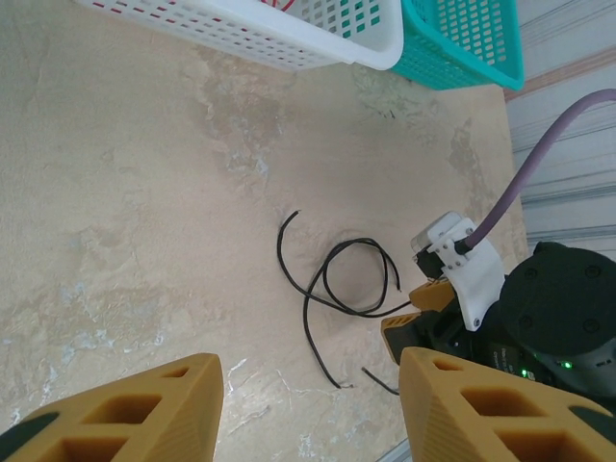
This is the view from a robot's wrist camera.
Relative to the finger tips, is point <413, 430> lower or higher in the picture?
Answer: Lower
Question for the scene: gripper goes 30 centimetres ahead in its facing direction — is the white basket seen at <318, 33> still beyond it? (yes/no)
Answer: No
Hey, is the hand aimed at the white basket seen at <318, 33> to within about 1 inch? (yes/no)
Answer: No
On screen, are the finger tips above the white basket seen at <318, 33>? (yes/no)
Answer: No
